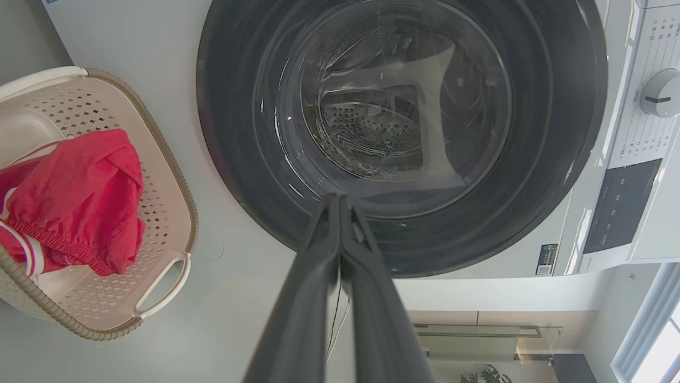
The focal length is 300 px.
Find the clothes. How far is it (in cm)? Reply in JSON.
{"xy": [76, 190], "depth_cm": 29.1}
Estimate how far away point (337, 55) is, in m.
0.401
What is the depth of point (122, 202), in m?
0.352
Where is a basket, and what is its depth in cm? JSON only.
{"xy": [163, 184], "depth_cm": 44.3}
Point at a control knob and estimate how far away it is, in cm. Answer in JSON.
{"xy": [667, 94], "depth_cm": 31.5}
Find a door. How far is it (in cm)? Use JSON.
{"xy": [244, 60], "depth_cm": 35.1}
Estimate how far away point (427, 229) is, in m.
0.444
